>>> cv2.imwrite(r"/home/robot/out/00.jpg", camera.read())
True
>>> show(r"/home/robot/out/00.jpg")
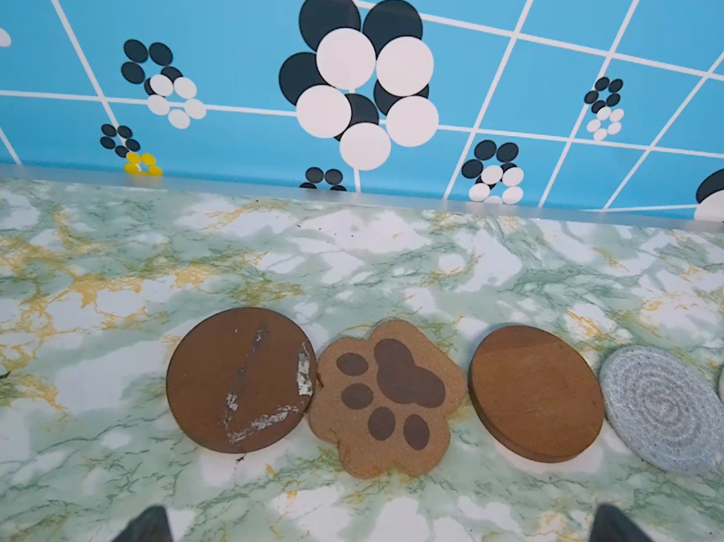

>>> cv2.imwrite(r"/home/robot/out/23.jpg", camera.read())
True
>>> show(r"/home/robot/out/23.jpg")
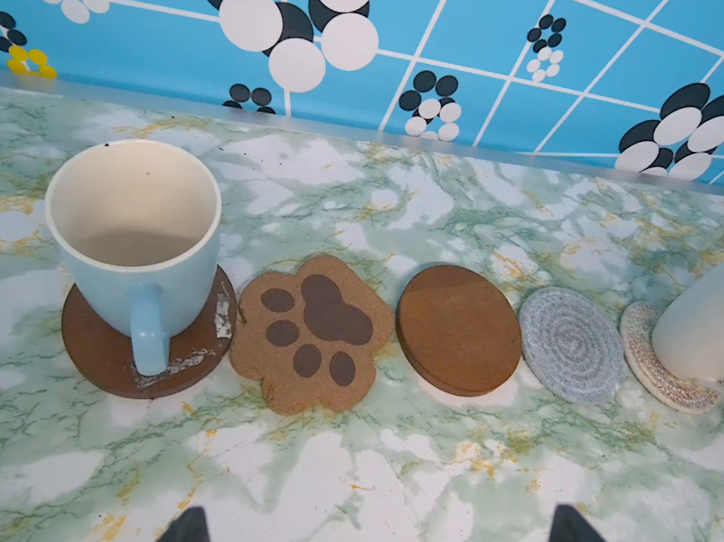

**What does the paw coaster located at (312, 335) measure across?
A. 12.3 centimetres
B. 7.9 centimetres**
A

